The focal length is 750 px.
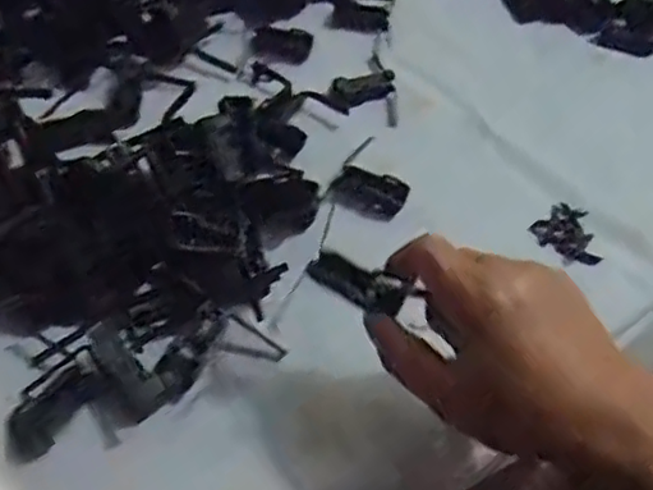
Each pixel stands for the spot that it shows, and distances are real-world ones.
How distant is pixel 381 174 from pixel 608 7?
1.041 ft

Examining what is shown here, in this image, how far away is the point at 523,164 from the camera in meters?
0.496

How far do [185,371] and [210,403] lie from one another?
2.1 centimetres

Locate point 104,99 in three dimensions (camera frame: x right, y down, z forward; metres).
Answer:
(-0.148, -0.097, 0.508)

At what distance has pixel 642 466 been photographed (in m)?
0.288

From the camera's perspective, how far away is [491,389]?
315mm

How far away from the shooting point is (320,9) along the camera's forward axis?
0.612m

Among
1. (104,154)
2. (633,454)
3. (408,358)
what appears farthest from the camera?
(104,154)

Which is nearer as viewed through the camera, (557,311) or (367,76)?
(557,311)

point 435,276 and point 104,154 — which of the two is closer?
point 435,276

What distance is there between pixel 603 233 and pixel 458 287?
0.653 feet

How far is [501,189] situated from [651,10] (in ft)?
0.915

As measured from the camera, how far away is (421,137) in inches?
20.12

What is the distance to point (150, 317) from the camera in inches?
15.69

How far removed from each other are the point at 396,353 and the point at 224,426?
0.312 feet

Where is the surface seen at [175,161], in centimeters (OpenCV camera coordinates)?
(-8.8, -4.8, 44.5)

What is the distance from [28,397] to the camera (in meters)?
0.354

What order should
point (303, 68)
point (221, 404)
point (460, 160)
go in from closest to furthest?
point (221, 404), point (460, 160), point (303, 68)

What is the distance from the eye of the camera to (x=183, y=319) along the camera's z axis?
396 mm

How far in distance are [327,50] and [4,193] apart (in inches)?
10.37

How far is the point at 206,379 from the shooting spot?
378 mm

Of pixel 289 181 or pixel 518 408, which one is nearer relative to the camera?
pixel 518 408

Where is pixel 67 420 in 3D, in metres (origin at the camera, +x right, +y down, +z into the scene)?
(-0.122, 0.082, 0.355)
